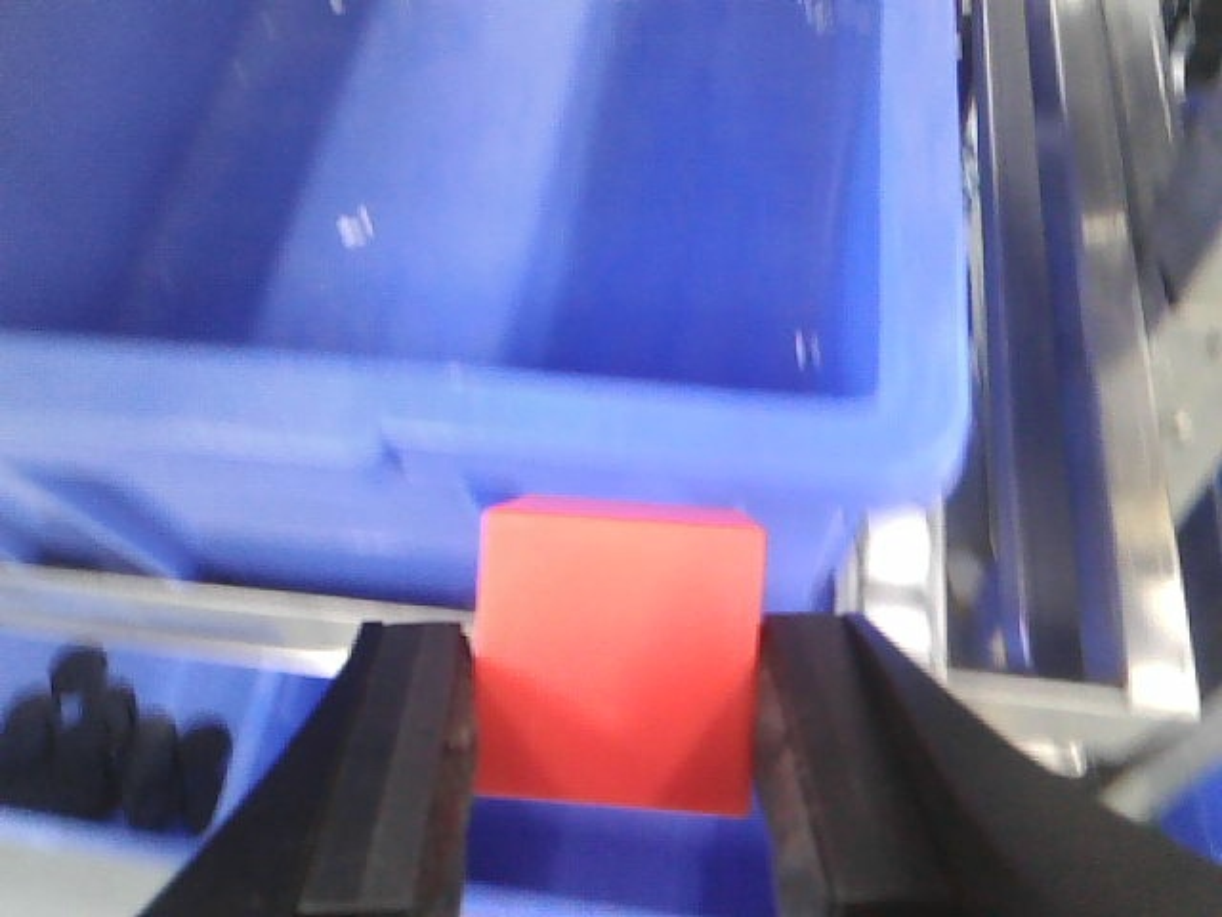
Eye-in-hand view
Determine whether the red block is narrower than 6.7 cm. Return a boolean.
True
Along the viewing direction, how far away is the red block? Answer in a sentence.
The camera sees the red block at a depth of 10.9 cm.
